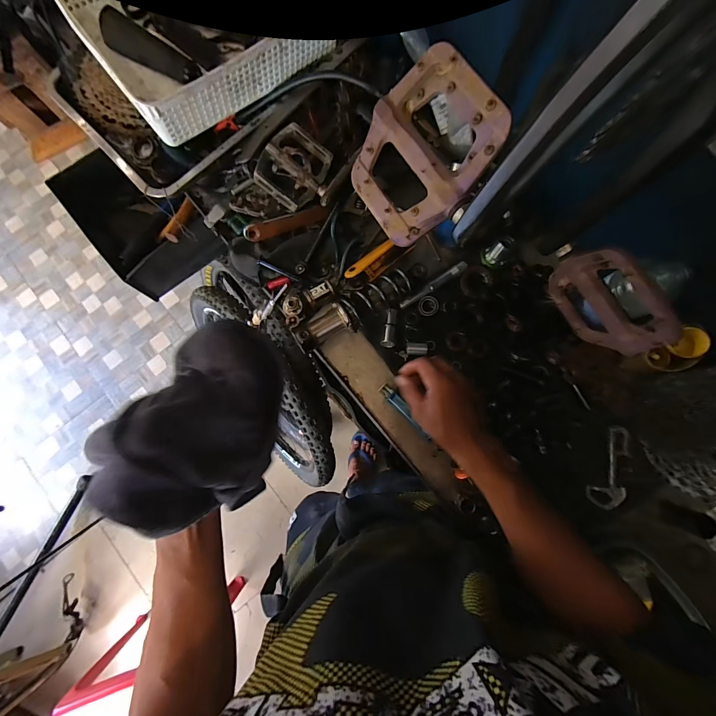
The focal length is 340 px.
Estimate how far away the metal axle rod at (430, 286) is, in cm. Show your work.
Endpoints: (399, 307), (467, 264)
Physical size ≈ 13.2 cm
Size in pixels = √((467 − 399)² + (307 − 264)²) = 80 px
Depth = focal length × physical size ÷ size in pixels = 340 × 13.2 ÷ 80 = 56.1 cm
